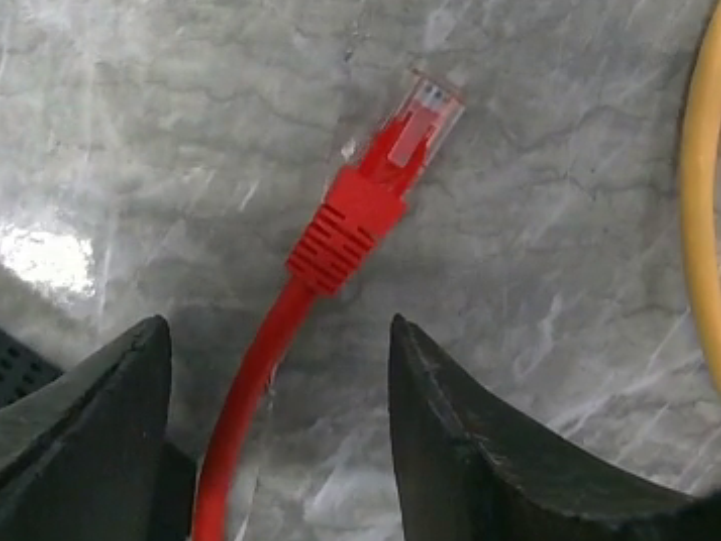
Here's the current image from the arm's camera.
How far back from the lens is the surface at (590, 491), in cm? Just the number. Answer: 7.5
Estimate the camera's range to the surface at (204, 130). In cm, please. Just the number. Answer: 14.4
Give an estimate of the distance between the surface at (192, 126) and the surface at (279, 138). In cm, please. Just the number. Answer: 1.6
